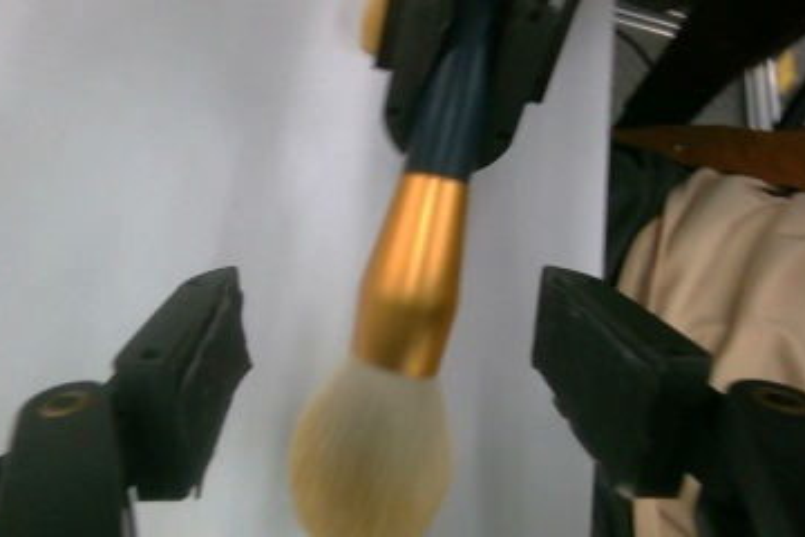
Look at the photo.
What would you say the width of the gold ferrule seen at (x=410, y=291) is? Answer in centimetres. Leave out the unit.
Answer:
2.1
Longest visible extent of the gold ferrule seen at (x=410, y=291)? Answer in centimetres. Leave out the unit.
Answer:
4.5
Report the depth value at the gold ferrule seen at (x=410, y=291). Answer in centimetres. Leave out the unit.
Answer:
10.9
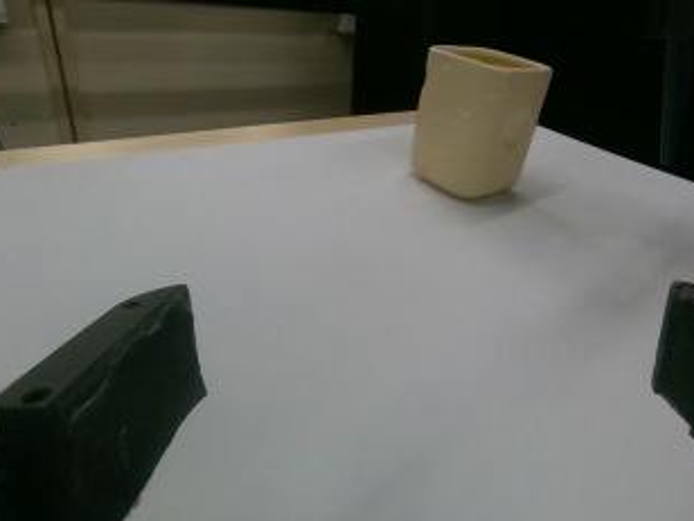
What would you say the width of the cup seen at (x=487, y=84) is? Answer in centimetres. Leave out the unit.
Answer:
9.8
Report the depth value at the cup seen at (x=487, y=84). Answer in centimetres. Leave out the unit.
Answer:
36.0
